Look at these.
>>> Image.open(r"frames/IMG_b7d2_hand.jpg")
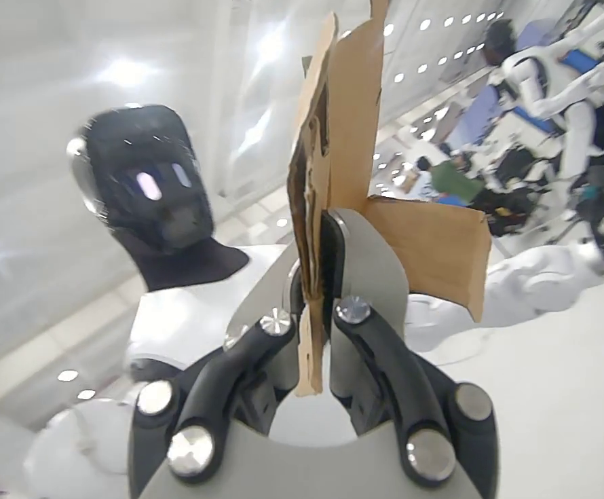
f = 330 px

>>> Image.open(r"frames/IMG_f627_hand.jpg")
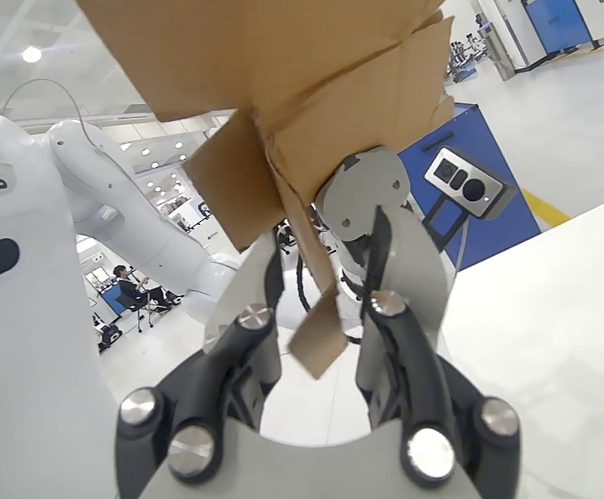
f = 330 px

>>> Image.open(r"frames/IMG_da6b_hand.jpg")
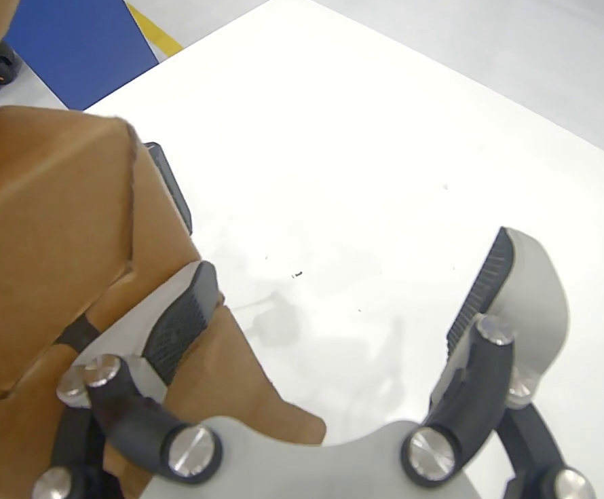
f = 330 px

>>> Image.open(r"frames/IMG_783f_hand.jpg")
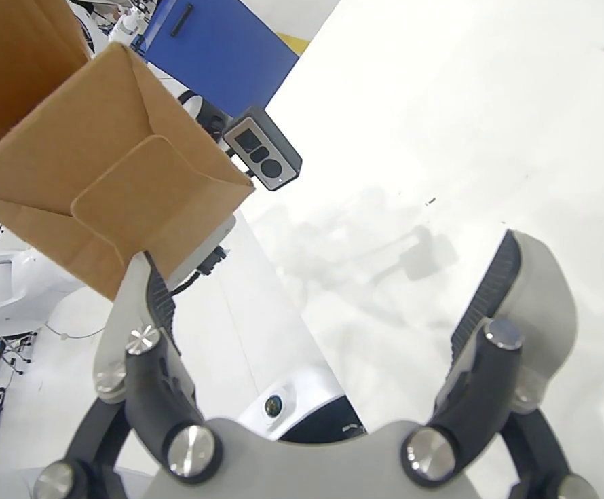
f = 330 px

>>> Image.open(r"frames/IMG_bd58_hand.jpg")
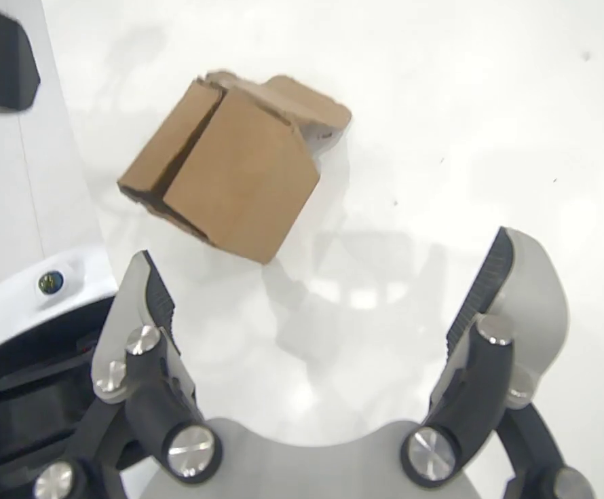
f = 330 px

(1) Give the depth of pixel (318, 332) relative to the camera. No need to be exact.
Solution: 0.2 m
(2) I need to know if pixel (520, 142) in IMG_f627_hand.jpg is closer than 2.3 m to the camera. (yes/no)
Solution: No
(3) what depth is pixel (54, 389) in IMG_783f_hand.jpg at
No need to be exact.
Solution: 3.4 m
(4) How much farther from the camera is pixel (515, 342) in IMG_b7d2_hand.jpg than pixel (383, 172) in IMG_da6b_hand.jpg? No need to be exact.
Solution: 2.0 m
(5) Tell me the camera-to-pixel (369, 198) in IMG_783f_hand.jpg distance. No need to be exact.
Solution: 0.4 m
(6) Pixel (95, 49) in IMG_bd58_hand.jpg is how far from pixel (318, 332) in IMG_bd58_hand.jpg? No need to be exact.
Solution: 0.4 m
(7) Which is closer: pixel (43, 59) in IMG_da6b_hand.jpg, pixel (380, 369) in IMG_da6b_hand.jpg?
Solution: Pixel (380, 369) in IMG_da6b_hand.jpg
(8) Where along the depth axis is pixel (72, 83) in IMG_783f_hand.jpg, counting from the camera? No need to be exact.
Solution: 0.1 m
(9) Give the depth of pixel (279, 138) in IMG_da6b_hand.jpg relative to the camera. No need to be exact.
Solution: 0.5 m
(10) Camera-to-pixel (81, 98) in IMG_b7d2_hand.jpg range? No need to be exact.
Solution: 3.3 m
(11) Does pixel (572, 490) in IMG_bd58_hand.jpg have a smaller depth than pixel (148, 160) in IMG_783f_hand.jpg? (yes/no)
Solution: Yes
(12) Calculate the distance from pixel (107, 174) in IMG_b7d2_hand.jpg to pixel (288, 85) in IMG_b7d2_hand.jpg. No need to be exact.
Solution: 5.3 m
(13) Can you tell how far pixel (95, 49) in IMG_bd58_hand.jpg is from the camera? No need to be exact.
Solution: 0.3 m
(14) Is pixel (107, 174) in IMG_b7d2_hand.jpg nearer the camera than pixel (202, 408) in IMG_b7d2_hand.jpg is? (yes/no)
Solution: No
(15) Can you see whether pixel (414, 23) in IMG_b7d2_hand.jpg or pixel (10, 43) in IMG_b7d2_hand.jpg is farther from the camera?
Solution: Pixel (414, 23) in IMG_b7d2_hand.jpg
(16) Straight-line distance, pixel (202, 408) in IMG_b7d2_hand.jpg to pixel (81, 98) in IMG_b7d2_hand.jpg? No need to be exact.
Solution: 4.2 m
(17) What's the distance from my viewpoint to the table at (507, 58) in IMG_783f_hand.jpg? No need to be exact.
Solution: 0.3 m
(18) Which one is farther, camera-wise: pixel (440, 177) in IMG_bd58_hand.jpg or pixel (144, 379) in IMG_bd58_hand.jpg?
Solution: Pixel (440, 177) in IMG_bd58_hand.jpg
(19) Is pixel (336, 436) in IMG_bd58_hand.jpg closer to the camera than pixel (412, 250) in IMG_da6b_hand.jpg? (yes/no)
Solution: Yes
